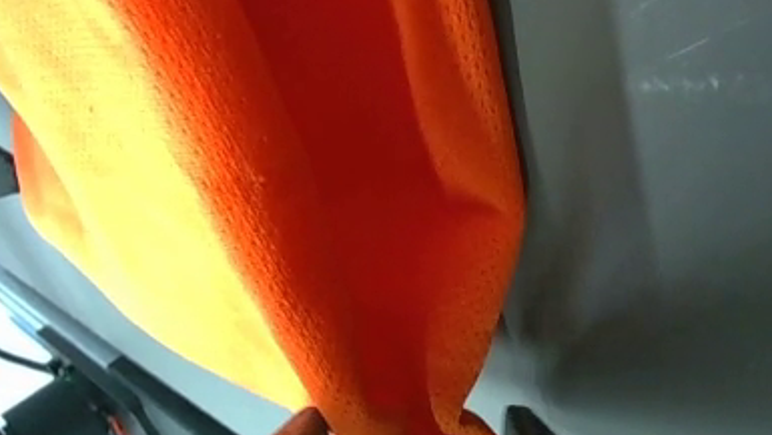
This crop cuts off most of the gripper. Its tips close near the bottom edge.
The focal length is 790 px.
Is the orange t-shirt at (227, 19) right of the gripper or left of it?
Left, that's it.
